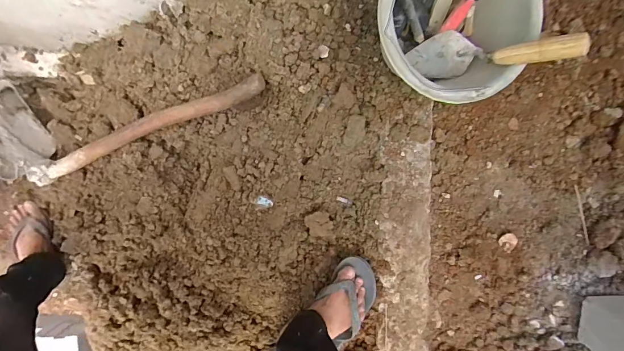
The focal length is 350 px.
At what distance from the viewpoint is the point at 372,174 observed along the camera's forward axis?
68.3 centimetres

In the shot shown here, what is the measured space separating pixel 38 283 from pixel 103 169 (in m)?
0.292

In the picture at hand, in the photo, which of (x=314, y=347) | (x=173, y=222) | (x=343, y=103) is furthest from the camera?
(x=173, y=222)

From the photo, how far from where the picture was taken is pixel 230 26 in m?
0.667

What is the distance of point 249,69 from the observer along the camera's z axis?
2.274 ft

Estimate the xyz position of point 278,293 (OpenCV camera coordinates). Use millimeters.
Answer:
(-71, 254, 751)

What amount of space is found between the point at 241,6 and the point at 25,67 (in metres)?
0.667

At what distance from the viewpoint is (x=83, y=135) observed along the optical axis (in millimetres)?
913

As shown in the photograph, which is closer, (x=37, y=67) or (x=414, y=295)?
(x=414, y=295)

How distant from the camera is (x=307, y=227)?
0.713 m

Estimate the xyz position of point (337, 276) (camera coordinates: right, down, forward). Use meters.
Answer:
(0.052, 0.207, 0.720)

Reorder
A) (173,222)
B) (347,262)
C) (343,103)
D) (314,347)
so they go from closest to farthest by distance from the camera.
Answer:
1. (314,347)
2. (343,103)
3. (347,262)
4. (173,222)

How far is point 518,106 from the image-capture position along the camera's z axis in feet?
2.296

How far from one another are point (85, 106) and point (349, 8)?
2.348 ft

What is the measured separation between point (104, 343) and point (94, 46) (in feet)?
2.515

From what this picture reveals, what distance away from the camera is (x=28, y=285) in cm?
74.7

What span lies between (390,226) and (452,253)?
0.483 feet

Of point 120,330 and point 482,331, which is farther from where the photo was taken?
point 120,330

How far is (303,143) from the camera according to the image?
661 mm

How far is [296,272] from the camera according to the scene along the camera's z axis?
0.752m

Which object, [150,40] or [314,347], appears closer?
[314,347]

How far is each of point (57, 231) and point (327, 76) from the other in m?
0.924

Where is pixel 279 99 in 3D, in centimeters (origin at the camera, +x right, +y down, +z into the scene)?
(-6.0, -14.1, 65.3)
